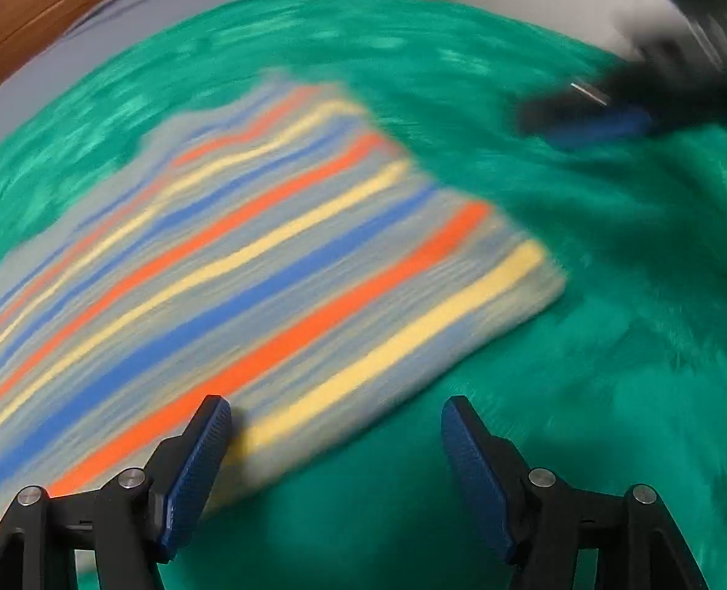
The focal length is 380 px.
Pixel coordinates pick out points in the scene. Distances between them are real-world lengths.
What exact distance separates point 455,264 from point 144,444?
0.442 feet

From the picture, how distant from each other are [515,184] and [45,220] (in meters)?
0.341

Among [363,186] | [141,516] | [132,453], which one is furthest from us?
[363,186]

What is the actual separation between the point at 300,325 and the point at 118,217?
0.147 meters

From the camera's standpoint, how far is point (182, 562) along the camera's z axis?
0.306 feet

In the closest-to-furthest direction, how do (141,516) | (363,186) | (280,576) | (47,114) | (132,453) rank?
(141,516)
(280,576)
(132,453)
(363,186)
(47,114)

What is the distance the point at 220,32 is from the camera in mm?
450

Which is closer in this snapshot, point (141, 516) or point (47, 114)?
point (141, 516)

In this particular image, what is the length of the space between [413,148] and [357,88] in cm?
9.0

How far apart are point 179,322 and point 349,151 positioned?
12.4cm

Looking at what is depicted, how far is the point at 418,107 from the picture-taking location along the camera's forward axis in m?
0.223

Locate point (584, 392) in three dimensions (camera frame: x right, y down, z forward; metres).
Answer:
(0.077, 0.033, 0.113)

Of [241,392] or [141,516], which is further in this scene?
[241,392]

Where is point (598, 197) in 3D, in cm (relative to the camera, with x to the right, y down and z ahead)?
(12.2, -5.0, 16.5)

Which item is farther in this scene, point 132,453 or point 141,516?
point 132,453

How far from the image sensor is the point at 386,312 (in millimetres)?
132

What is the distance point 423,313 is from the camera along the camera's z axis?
0.132 meters

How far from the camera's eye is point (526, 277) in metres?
0.139

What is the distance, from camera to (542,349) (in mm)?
126

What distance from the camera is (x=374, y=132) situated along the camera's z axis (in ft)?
0.682

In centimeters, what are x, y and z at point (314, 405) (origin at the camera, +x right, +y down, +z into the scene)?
(-1.5, 3.5, 11.6)

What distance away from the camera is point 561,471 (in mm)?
100

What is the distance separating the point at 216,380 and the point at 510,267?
0.119 meters
